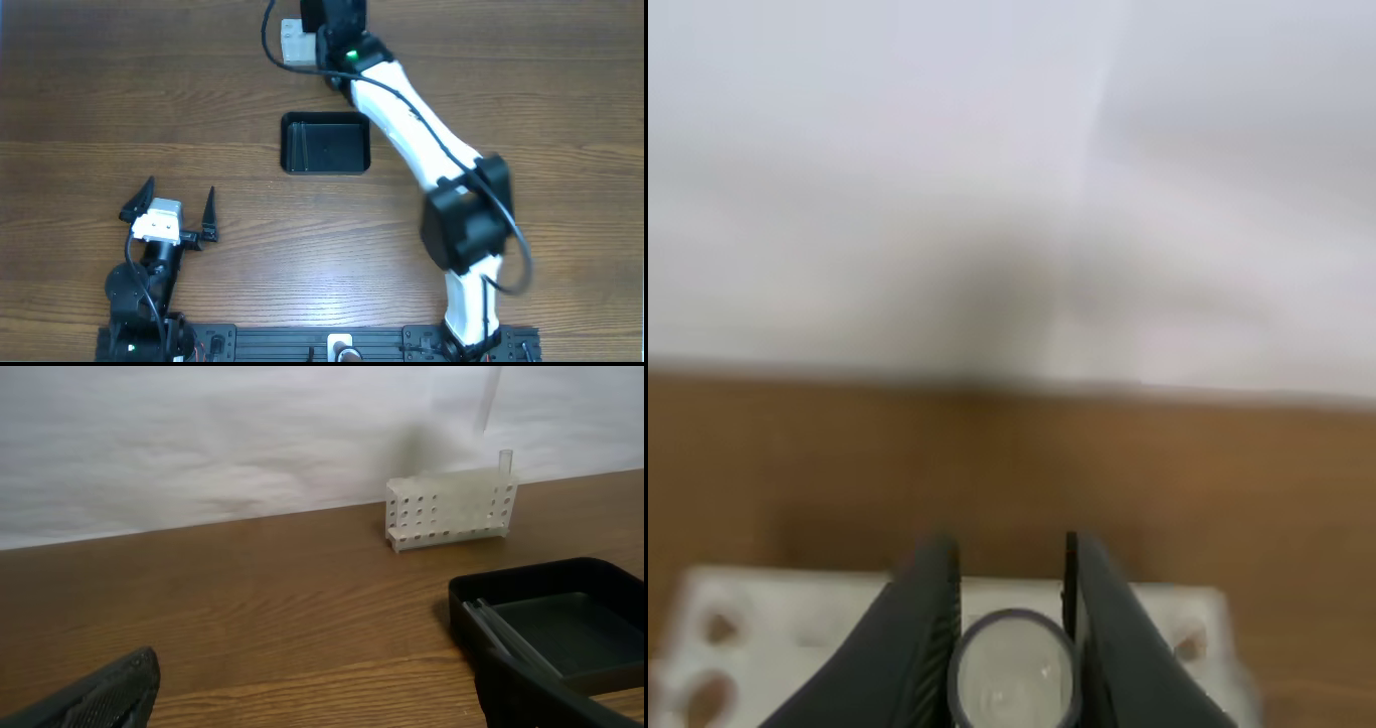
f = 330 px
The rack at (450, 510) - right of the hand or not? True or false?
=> True
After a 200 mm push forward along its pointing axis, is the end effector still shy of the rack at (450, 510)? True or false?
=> True
